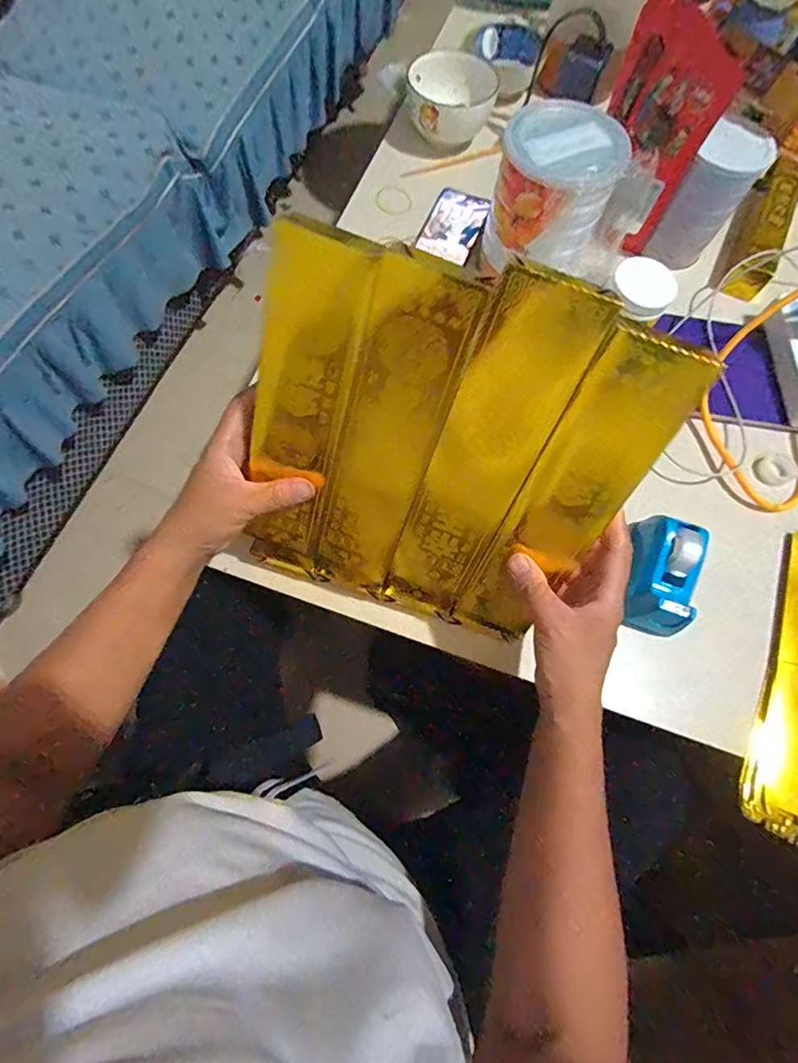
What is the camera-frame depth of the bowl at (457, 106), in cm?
68.0
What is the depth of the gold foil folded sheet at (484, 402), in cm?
36.2
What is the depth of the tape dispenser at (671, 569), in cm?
46.7
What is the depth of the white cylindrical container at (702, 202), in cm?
58.7
